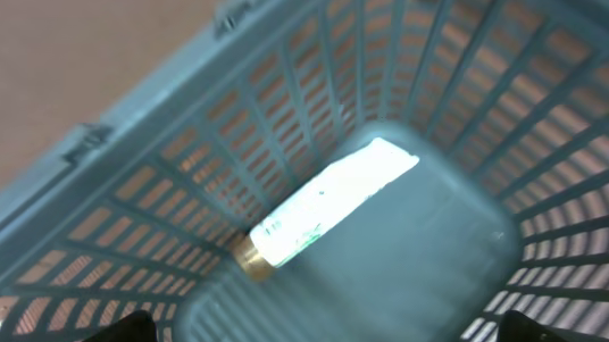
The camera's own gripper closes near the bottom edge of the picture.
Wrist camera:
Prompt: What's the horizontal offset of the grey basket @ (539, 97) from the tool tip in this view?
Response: 16.3 cm right

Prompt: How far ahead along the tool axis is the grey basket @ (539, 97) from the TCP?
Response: 20.6 cm

